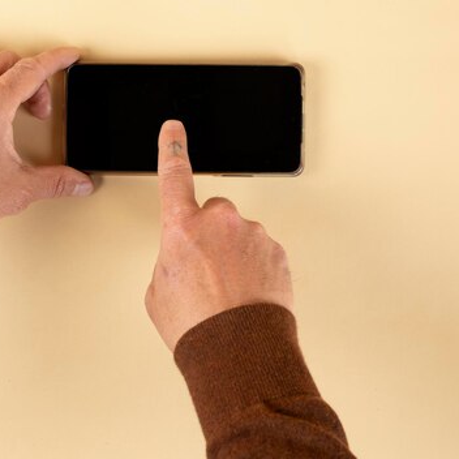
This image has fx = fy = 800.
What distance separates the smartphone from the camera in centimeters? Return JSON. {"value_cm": 55.9}
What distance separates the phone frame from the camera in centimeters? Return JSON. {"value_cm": 56.2}
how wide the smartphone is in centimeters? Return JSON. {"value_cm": 7.1}
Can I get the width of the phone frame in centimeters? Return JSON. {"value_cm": 7.9}
